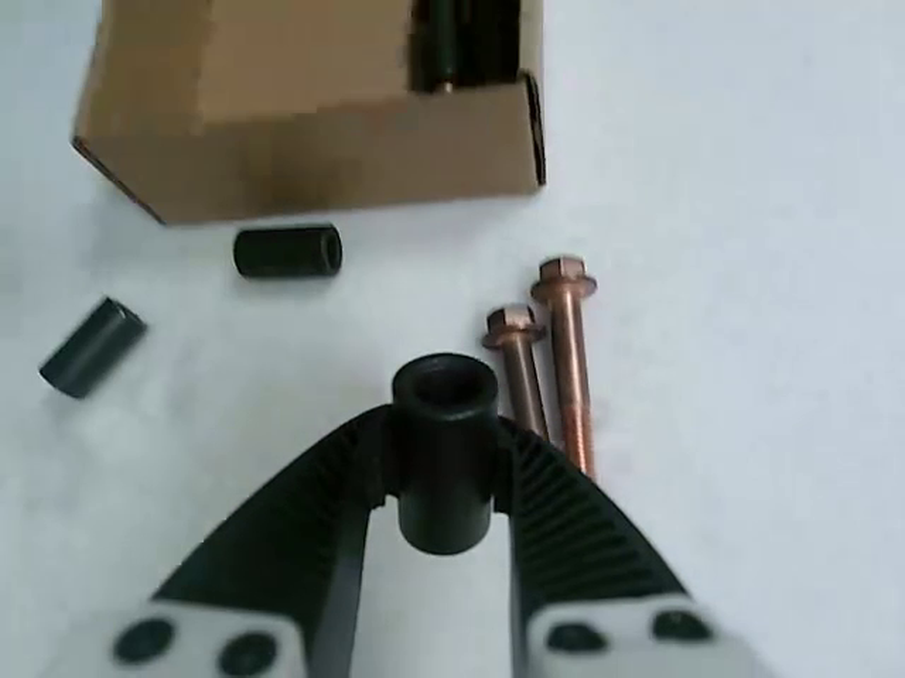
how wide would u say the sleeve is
20 mm
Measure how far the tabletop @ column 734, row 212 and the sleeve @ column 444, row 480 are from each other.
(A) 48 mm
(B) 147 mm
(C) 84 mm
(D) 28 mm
B
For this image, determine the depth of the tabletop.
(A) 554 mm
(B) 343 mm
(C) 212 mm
C
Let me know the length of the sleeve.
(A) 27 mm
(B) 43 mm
B
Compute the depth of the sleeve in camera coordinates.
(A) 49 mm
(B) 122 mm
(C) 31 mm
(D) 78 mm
B
